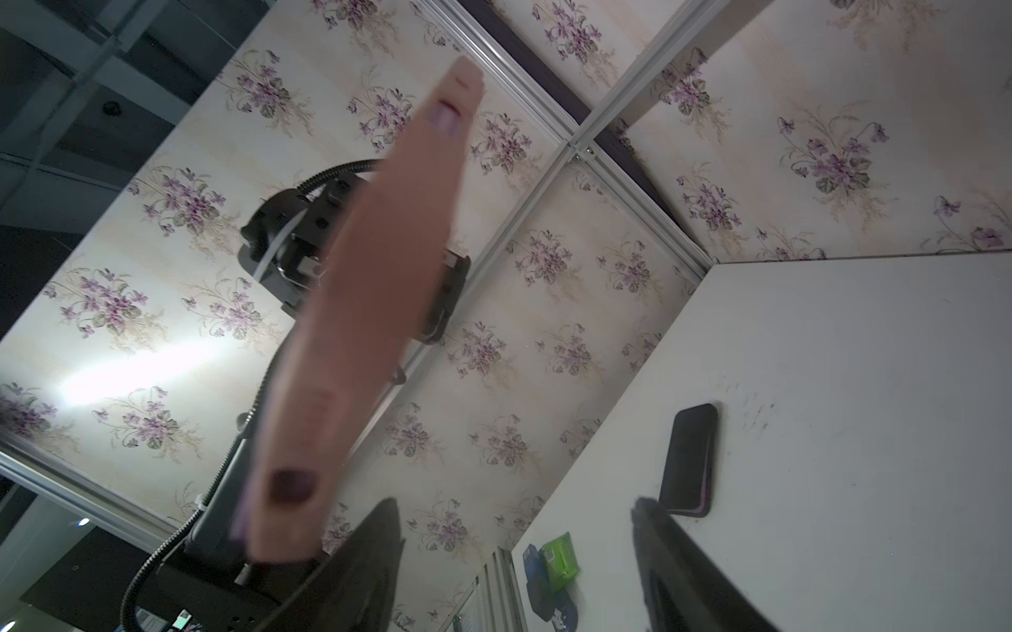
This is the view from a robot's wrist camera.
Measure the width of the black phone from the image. 2.5 inches
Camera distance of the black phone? 18.7 inches
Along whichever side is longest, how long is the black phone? 5.8 inches
